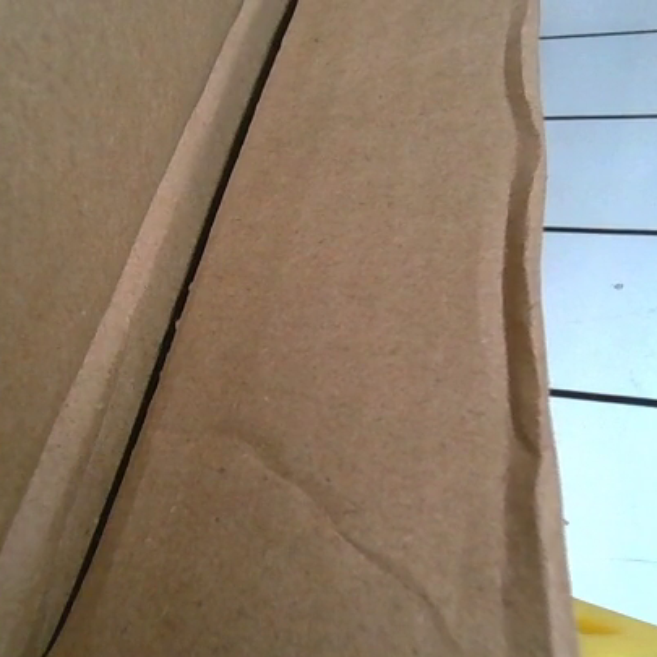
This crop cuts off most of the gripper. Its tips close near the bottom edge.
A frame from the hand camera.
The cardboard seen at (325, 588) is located 3.9 centimetres from the end effector's fingertips.
